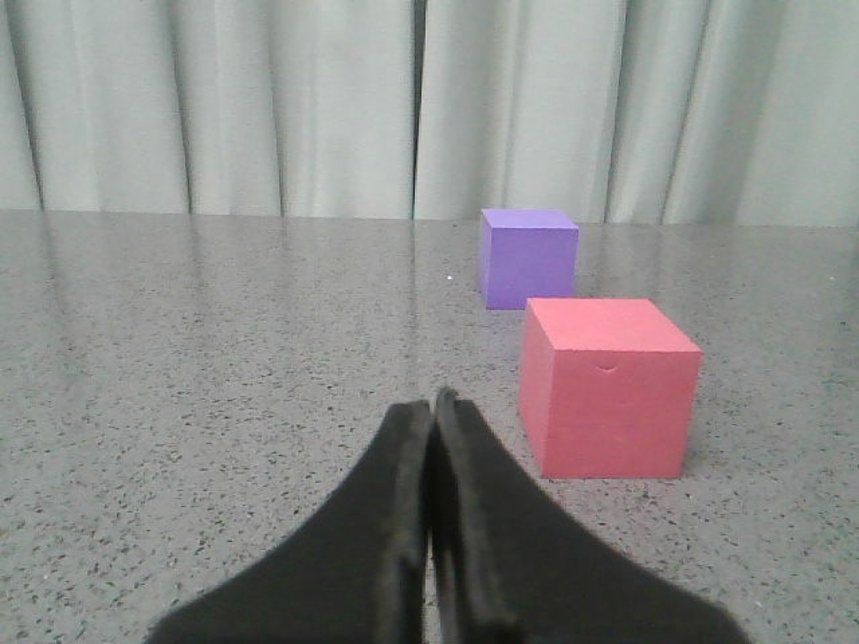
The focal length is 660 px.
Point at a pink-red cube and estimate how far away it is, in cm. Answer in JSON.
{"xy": [610, 368], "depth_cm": 26.3}
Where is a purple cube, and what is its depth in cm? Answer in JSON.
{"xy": [526, 244], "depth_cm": 45.1}
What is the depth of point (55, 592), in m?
0.217
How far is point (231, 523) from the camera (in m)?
0.249
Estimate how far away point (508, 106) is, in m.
0.697
